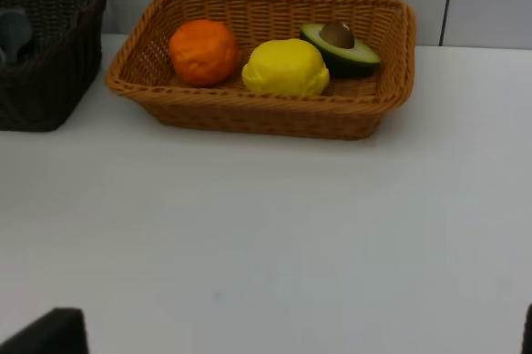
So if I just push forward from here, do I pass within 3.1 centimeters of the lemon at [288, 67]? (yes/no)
yes
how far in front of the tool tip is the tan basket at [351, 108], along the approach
381 millimeters
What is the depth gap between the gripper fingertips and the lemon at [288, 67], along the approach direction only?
438 millimeters
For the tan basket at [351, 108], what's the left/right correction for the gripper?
right 51 millimeters
